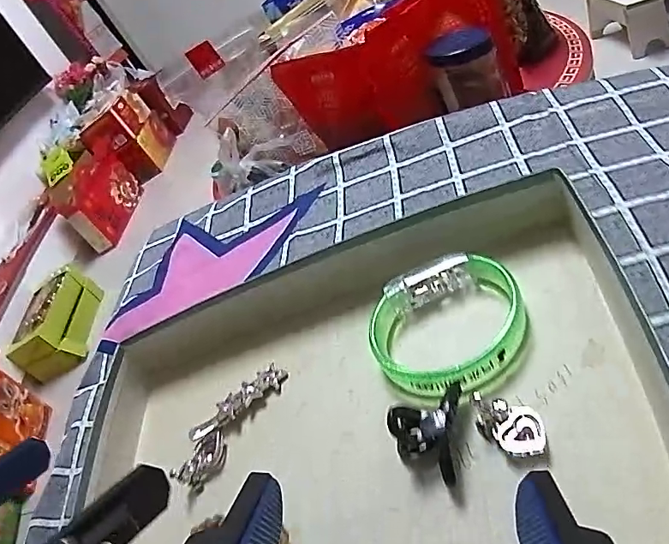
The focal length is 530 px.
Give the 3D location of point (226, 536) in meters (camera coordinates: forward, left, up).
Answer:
(0.088, 0.021, -0.048)

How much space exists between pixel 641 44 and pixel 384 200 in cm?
146.0

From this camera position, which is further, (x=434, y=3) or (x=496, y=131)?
(x=434, y=3)

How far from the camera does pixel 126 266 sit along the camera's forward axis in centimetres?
196.4

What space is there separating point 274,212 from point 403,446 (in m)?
0.259

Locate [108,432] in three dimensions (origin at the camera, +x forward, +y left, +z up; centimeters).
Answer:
(29.6, 14.3, -9.3)

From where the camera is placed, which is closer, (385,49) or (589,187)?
(589,187)

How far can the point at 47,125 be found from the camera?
2.614 m

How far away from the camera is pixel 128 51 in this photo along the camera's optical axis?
4386mm

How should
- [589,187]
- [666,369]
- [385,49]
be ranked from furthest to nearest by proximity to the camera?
[385,49] → [589,187] → [666,369]

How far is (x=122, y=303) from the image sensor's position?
1.459 ft

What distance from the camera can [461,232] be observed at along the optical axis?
26.9cm

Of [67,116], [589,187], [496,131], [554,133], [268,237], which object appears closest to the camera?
[589,187]

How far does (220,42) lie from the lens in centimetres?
84.1

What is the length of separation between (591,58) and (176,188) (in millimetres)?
1864

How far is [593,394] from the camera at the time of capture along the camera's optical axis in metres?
0.190

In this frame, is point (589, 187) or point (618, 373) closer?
point (618, 373)

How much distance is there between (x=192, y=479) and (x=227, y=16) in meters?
4.848

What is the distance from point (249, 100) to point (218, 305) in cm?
55.8

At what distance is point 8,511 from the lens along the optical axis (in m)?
1.224

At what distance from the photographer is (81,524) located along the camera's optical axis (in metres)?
0.139

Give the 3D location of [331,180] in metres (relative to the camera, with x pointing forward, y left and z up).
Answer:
(0.414, 0.004, 0.073)

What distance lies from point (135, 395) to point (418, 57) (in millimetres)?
566
